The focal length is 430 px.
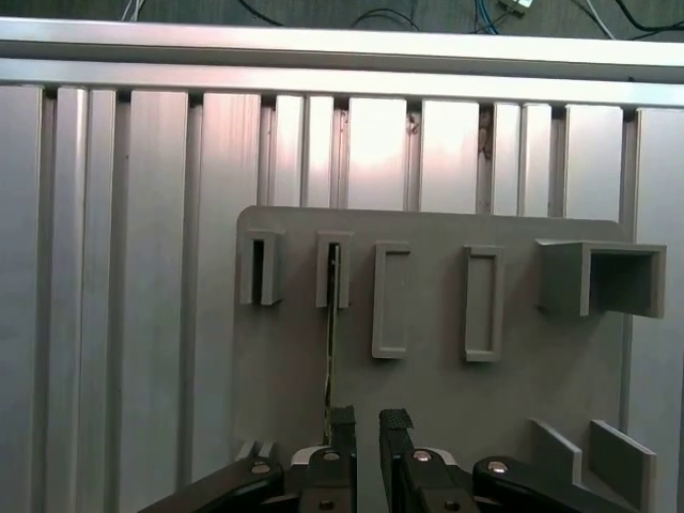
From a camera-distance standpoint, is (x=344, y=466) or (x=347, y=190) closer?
(x=344, y=466)

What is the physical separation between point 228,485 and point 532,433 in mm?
184

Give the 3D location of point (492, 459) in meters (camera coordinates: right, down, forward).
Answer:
(0.040, 0.051, 0.110)

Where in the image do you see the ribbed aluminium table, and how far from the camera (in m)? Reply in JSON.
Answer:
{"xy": [129, 268], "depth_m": 0.230}

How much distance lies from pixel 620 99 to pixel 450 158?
0.099 meters

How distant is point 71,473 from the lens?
0.755 feet

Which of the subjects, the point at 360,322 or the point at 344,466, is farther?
the point at 360,322

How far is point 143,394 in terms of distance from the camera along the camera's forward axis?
23.0cm

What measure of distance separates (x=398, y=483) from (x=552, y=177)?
18.8 centimetres

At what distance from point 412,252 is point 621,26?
124.8 centimetres

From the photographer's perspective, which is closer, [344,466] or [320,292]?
[344,466]

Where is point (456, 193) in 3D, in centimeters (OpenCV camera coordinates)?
(6.3, -3.7, 23.0)

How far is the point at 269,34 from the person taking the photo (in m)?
0.228

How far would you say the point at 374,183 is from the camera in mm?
230

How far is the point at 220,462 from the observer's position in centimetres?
22.9

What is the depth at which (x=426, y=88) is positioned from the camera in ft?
0.753

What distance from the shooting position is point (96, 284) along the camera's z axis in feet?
0.756

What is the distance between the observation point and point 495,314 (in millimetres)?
212
